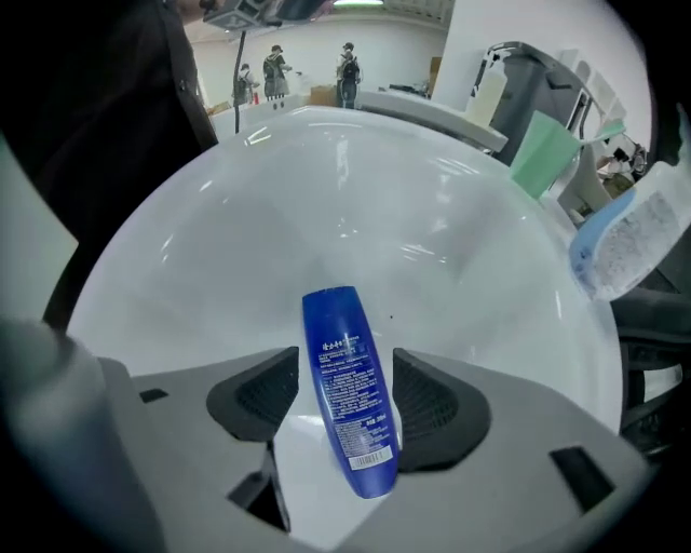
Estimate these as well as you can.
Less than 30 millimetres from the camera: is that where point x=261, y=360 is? no
